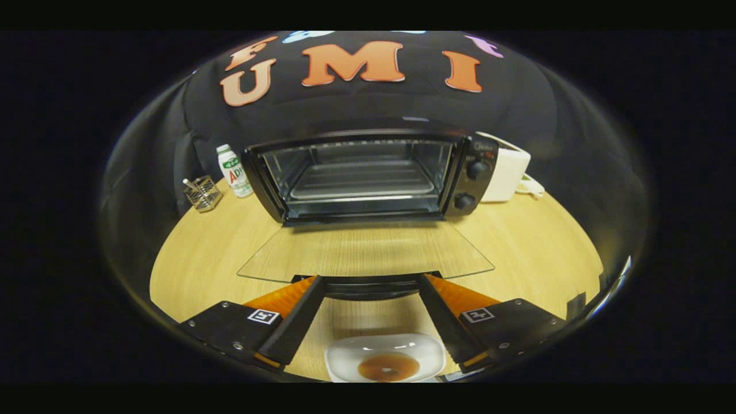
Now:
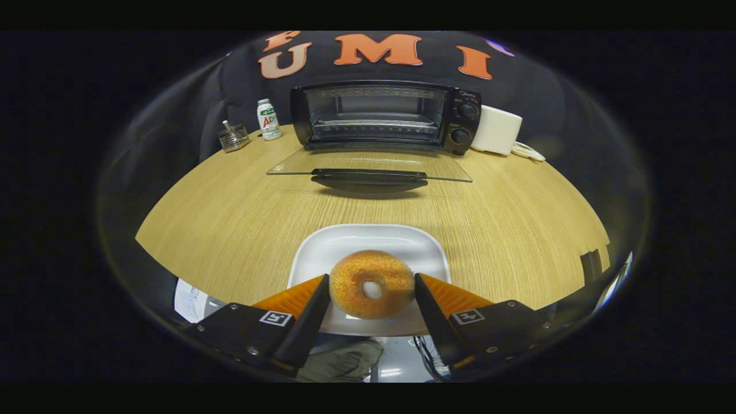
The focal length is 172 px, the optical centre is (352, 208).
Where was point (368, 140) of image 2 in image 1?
[353, 217]
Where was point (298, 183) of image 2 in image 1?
hidden
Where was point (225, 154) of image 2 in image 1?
[200, 214]
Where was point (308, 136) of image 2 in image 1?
[283, 213]
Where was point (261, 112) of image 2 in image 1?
[223, 165]
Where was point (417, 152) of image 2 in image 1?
[414, 223]
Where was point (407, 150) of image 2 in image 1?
[402, 223]
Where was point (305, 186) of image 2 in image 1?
hidden
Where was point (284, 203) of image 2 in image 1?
hidden
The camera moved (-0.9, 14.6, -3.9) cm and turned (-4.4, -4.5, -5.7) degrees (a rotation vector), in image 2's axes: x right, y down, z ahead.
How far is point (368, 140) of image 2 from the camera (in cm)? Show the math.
Match in image 1: (353, 217)
Lens distortion: too large to triangulate
Depth by eye ≈ 35.0 cm
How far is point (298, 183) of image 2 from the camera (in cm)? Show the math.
Match in image 1: hidden, so can't triangulate
Depth by eye ≈ 26.7 cm
